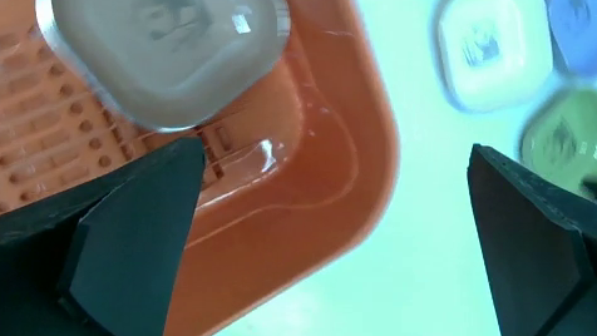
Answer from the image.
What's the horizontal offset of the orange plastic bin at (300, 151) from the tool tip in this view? Best guess: 0.043 m left.
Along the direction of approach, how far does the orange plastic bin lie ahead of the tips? Close to 0.163 m.
